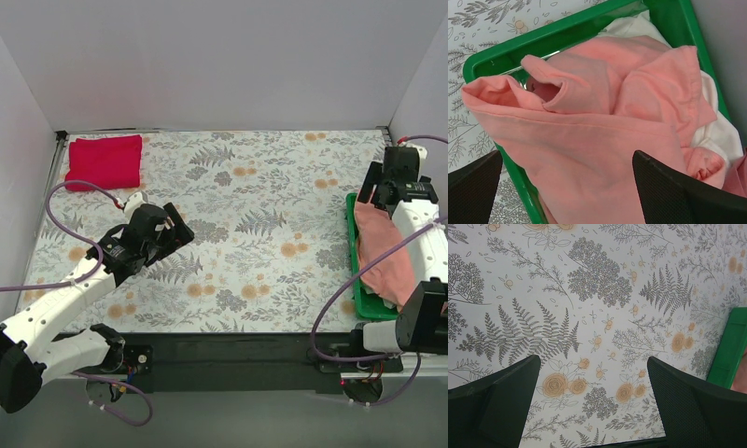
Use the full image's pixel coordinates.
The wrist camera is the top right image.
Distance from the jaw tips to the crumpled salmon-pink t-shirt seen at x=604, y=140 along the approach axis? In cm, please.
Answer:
2.1 cm
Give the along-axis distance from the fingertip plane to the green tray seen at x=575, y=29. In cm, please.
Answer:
15.8 cm
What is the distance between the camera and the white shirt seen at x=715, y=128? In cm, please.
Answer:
25.3 cm
